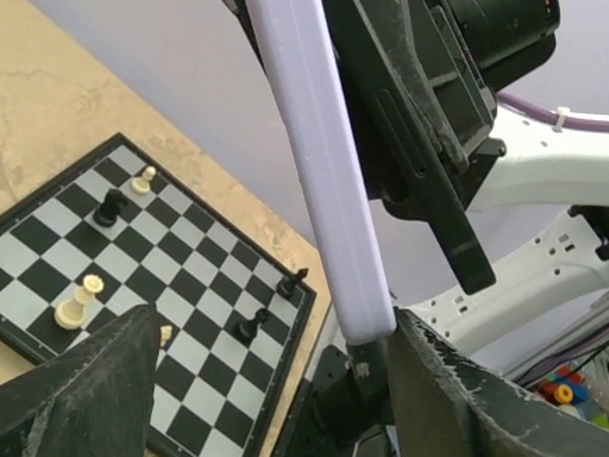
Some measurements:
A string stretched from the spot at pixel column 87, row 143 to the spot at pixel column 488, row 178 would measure 504 mm.
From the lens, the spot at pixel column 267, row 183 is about 880 mm away.
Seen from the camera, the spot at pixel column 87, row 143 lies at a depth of 704 mm.
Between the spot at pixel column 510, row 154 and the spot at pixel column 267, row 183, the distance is 546 mm.
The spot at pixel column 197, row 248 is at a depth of 679 mm.
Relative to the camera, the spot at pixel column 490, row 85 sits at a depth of 321 mm.
